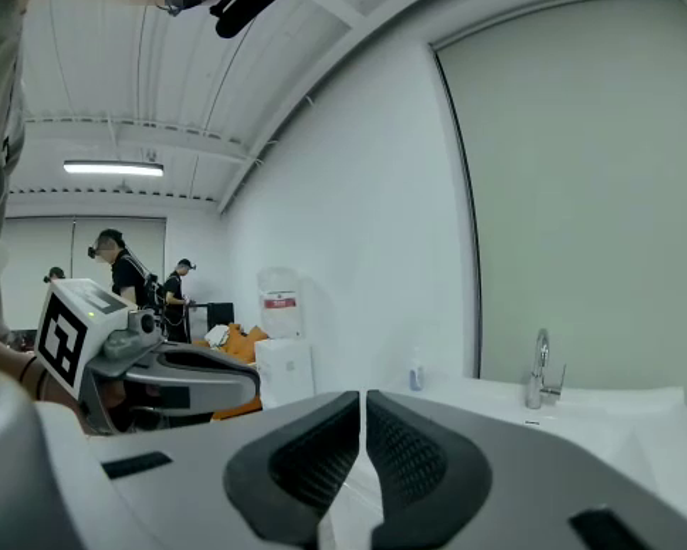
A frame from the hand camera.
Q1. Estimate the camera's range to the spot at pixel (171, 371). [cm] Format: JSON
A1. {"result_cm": 12.8}

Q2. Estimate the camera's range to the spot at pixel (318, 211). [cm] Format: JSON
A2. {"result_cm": 138.9}

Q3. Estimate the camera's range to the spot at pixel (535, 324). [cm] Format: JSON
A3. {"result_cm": 59.5}

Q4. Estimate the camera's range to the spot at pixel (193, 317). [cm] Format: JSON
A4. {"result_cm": 286.5}

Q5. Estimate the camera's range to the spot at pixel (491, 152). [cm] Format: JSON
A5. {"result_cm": 72.6}

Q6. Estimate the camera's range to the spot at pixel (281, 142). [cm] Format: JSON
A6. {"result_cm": 194.9}

